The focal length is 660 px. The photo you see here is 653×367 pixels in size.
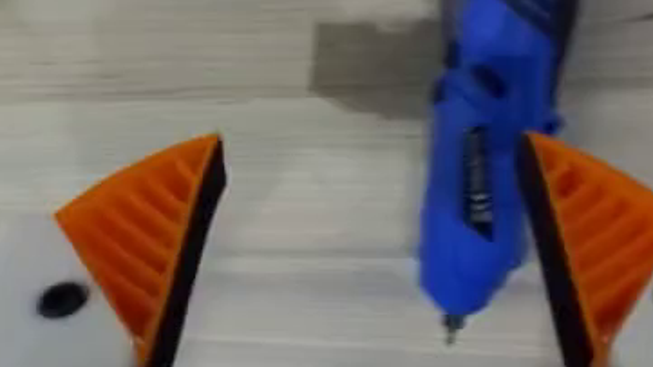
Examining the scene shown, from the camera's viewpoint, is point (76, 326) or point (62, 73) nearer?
point (76, 326)

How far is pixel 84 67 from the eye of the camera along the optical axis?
0.342 meters

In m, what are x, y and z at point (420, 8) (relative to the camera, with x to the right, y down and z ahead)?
(0.043, -0.080, 0.295)

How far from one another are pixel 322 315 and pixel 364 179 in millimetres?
85

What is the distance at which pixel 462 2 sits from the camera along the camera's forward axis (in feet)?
0.858

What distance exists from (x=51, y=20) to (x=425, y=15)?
19.0cm

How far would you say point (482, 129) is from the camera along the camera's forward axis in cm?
26.8

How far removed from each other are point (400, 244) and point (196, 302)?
12.4 centimetres

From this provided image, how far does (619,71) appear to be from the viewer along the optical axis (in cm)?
28.7

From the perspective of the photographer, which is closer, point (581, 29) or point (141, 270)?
point (141, 270)

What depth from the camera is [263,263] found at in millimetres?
365

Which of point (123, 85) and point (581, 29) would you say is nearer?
point (581, 29)

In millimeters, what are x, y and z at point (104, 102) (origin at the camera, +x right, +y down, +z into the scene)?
(-116, -43, 347)

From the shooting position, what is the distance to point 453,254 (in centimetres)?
29.0

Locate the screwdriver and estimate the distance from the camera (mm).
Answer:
(496,152), 270 mm

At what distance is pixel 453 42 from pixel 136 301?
178 mm

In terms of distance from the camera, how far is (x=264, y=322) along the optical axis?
380 millimetres

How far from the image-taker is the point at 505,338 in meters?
0.352
